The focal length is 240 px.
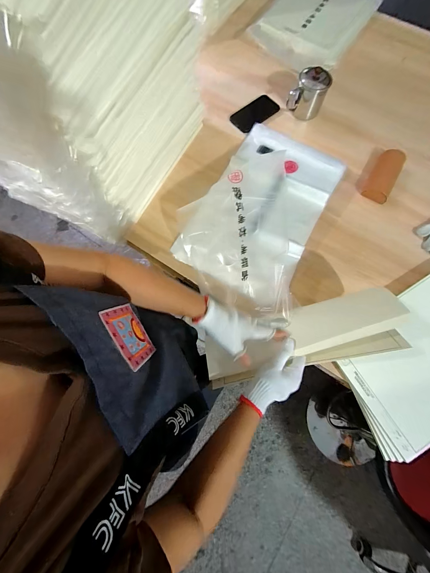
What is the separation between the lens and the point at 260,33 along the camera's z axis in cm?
76.7

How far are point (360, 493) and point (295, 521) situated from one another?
0.32 metres

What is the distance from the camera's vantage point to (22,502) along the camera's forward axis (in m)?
0.15

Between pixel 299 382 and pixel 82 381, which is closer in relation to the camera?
pixel 82 381

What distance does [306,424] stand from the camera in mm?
1228

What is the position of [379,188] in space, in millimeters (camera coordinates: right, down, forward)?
(434, -260, 637)

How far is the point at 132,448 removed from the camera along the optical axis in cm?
22.6

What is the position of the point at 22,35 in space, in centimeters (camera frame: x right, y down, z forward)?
(-18.2, -23.8, 22.7)

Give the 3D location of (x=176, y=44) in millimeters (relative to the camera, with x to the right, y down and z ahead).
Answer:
(-72, -451, 449)

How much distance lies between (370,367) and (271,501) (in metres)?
1.04

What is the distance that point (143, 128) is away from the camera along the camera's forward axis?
0.48 metres

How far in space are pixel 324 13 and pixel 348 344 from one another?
1.05 metres

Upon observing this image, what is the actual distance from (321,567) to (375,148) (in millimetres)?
1667

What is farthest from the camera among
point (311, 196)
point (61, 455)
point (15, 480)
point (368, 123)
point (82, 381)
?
point (368, 123)

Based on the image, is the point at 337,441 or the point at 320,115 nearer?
the point at 320,115

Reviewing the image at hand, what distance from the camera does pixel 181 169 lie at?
2.241 feet

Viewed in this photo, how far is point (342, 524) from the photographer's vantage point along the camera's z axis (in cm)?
108.8

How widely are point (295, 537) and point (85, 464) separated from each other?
1408 millimetres

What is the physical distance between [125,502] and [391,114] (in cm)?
107.9

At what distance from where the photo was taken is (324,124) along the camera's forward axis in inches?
28.37

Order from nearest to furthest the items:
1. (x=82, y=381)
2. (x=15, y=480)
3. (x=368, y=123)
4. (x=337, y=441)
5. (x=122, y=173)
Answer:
(x=15, y=480) < (x=82, y=381) < (x=122, y=173) < (x=368, y=123) < (x=337, y=441)

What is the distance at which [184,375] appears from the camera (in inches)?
14.02

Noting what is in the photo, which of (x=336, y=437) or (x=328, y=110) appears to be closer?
(x=328, y=110)
